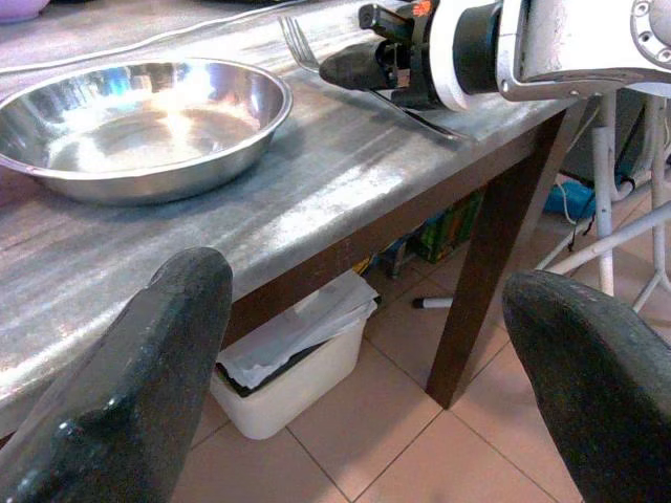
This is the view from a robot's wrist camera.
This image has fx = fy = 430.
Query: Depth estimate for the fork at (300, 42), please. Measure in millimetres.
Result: About 390 mm.
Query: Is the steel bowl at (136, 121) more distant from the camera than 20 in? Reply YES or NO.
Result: NO.
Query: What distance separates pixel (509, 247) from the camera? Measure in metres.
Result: About 0.575 m.
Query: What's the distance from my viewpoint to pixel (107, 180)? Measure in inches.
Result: About 7.8 in.
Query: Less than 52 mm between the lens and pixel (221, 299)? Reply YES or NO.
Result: NO.
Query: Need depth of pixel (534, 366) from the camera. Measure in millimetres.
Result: About 88 mm.
